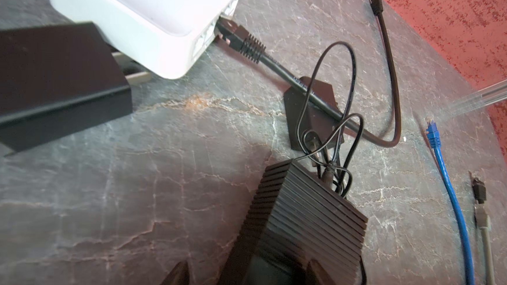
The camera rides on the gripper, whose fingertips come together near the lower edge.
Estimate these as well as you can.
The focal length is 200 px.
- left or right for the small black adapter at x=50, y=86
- left
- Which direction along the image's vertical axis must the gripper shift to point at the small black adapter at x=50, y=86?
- up
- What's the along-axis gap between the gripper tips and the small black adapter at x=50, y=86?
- 0.019 m
